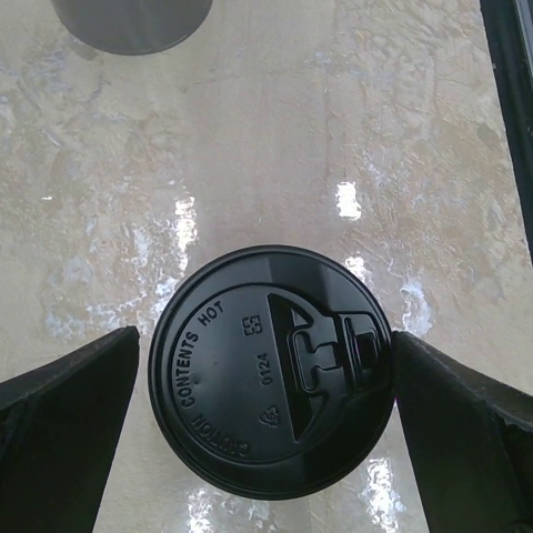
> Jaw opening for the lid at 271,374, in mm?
80 millimetres
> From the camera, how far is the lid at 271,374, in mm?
144 millimetres
